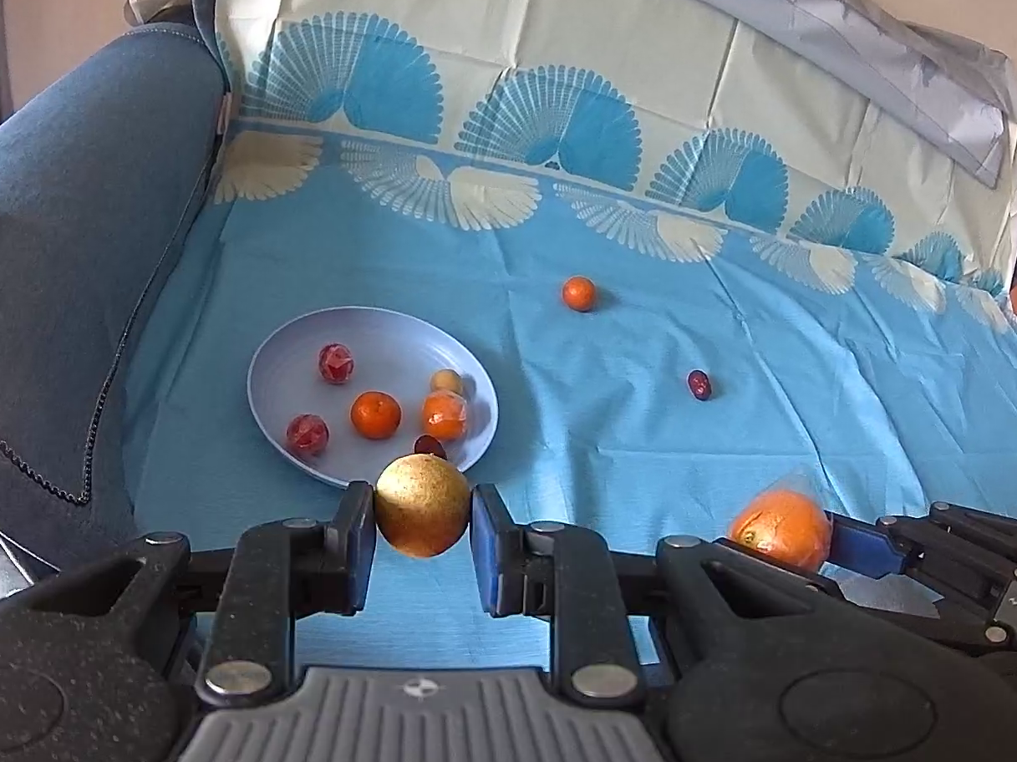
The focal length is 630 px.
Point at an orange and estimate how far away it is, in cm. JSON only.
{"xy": [376, 416], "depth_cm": 46.5}
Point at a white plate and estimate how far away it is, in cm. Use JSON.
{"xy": [394, 348], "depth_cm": 54.9}
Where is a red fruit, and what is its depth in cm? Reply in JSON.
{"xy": [334, 359], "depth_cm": 49.7}
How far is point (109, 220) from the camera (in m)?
0.427
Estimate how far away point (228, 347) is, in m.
0.506
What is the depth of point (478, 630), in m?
0.380
